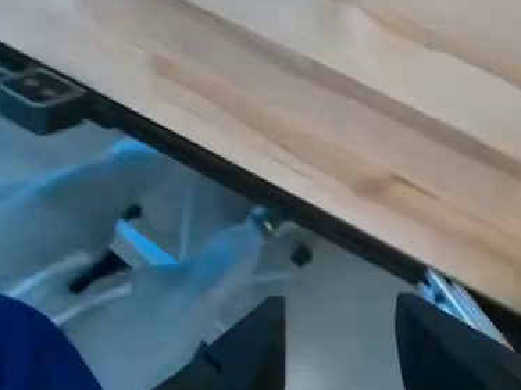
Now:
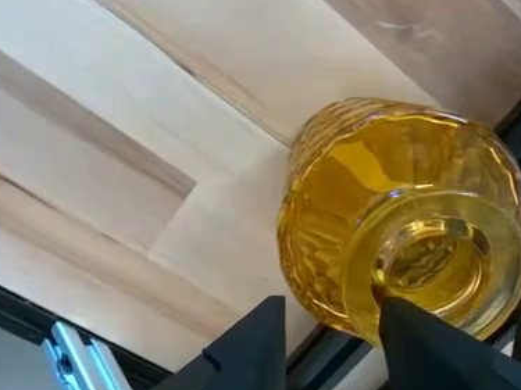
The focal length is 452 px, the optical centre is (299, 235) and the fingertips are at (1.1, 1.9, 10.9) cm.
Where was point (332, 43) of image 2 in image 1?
out of view
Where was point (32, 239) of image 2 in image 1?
[417, 217]
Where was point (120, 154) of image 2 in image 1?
[476, 155]
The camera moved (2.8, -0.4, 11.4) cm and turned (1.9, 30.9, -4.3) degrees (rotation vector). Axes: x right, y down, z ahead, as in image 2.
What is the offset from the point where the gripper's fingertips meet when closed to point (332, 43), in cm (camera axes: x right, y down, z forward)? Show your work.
In image 1: out of view, so can't triangulate
Depth ≈ 17.6 cm
Right of the camera = (x − centre x) × depth / focal length = (332 − 299) × 17.6 / 452 = 1.3 cm
Down from the camera = (y − centre y) × depth / focal length = (43 − 235) × 17.6 / 452 = -7.5 cm
Offset = (right, down, depth) − fingertips = (1.3, -7.5, 17.6) − (1.1, 1.9, 10.9) = (0.2, -9.4, 6.7) cm
If I closed now, would that point be between the fingertips? no
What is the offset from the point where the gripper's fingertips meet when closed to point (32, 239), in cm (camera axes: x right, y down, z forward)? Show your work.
In image 1: (417, 217)
Lens distortion: small
Without the rotation = (417, 217) rotated by (-1.9, -30.9, 4.3) degrees = (168, 232)
Shift in x = 168 − 32 = 136 px
Pixels from centre = 168 − 299 = -131 px
Depth = (focal length × move right − pixels from centre × move ahead) / shift = (452 × 2.8 − (-131) × 11.4) / 136 = (1265.6 − (-1493.4)) / 136 = 2759 / 136 = 20.3 cm
Right of the camera = (x − centre x) × depth / focal length = (32 − 299) × 20.3 / 452 = -12.0 cm
Down from the camera = (y − centre y) × depth / focal length = (239 − 235) × 20.3 / 452 = 0.2 cm
Offset = (right, down, depth) − fingertips = (-12.0, 0.2, 20.3) − (1.1, 1.9, 10.9) = (-13.1, -1.7, 9.4) cm
If I closed now, would that point be between the fingertips? no
